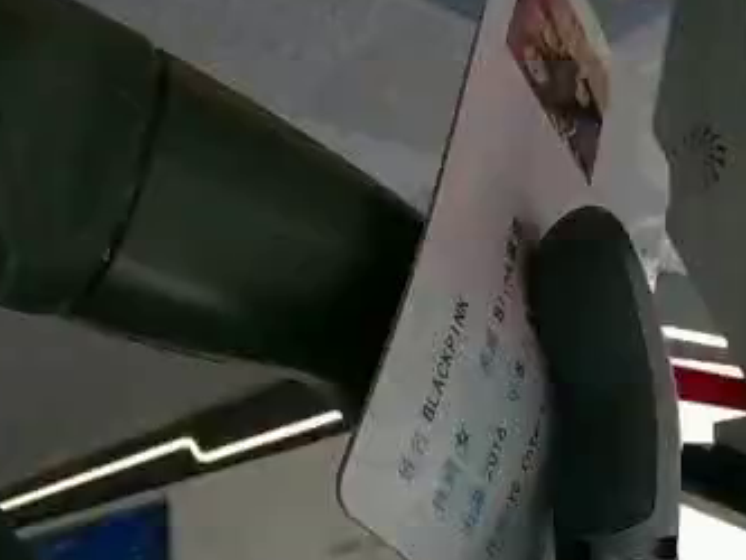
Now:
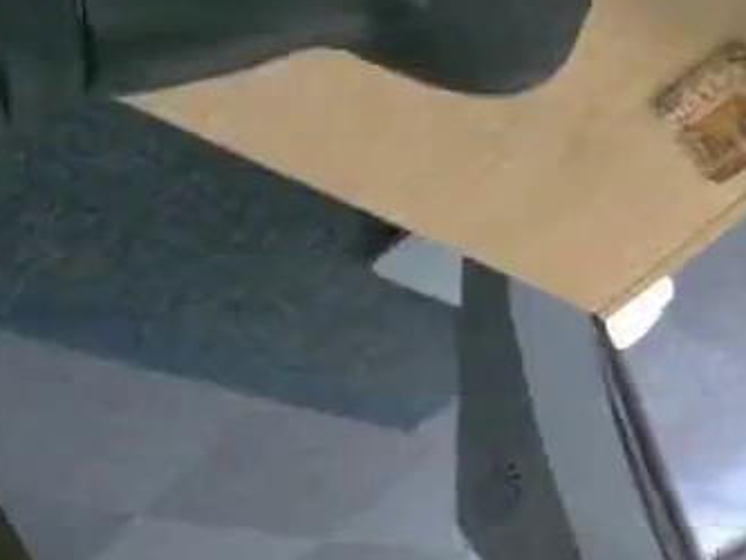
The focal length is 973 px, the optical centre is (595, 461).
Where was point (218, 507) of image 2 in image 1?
[362, 112]
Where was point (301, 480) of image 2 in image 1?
[450, 97]
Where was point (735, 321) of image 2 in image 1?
out of view
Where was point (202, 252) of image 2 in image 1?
out of view
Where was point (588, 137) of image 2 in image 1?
out of view
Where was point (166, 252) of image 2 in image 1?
out of view
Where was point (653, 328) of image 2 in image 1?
out of view
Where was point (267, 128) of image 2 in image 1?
out of view
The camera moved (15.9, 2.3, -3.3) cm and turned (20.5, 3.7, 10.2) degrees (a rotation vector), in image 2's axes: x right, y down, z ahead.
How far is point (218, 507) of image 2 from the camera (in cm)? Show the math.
In image 1: (362, 112)
Lens distortion: small
With the camera's turn undone = (362, 112) rotated by (-20.5, -3.7, -10.2) degrees = (282, 519)
Disparity in x = 282 - 218 = 64 px
Pixels from centre = 282 - 595 = -313 px
Depth = (focal length * move right - pixels from centre * move ahead) / disparity = (973 * 15.9 - (-313) * (-3.3)) / 64 = (15470.7 - 1032.9) / 64 = 14437.8 / 64 = 225.6 cm
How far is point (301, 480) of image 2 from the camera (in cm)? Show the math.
In image 1: (450, 97)
Lens distortion: small
With the camera's turn undone = (450, 97) rotated by (-20.5, -3.7, -10.2) degrees = (366, 492)
Disparity in x = 366 - 301 = 65 px
Pixels from centre = 366 - 595 = -229 px
Depth = (focal length * move right - pixels from centre * move ahead) / disparity = (973 * 15.9 - (-229) * (-3.3)) / 65 = (15470.7 - 755.7) / 65 = 14715 / 65 = 226.4 cm
